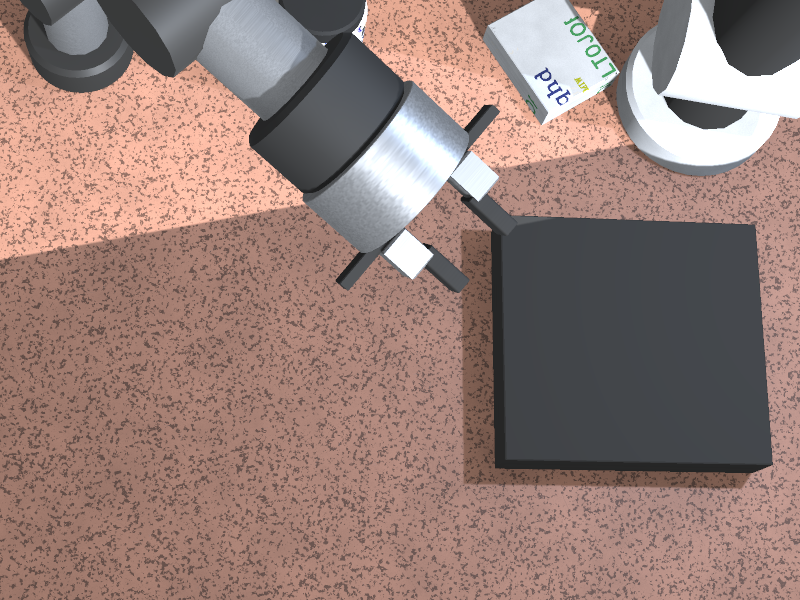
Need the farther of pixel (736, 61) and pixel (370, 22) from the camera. Pixel (370, 22)
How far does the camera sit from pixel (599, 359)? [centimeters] 96.7cm
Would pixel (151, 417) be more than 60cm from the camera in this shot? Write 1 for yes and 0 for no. 1
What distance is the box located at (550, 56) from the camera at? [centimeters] 104.6cm
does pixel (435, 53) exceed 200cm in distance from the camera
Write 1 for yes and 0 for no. 0
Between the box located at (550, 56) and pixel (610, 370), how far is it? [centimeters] 25.6cm
